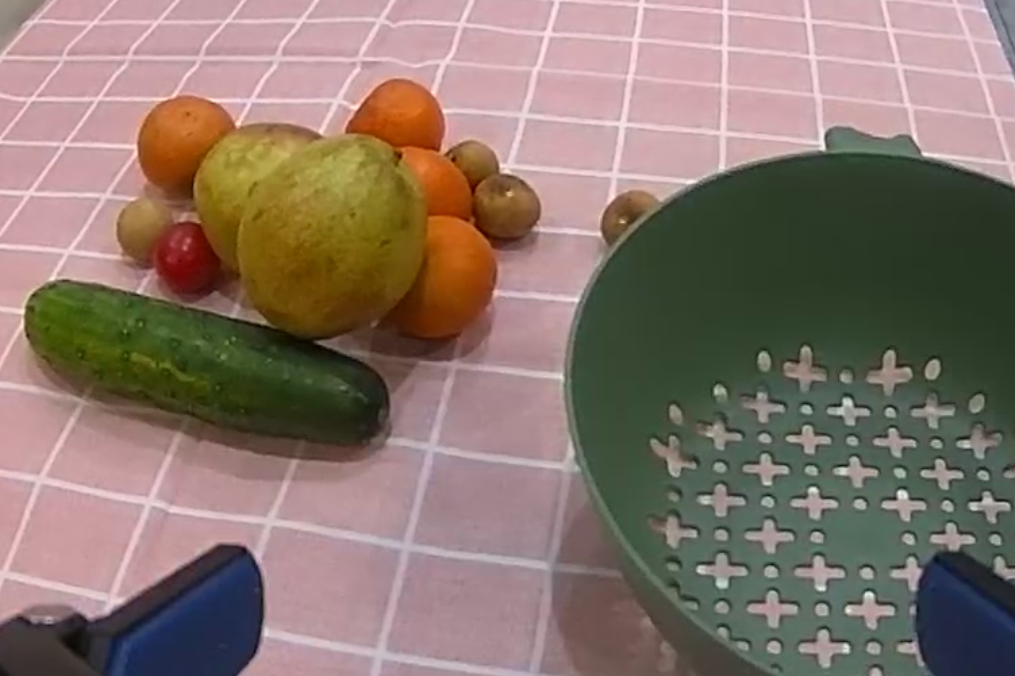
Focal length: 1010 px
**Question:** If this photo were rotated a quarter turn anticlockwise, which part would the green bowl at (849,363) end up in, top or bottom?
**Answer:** top

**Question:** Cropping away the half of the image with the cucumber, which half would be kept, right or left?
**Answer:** right

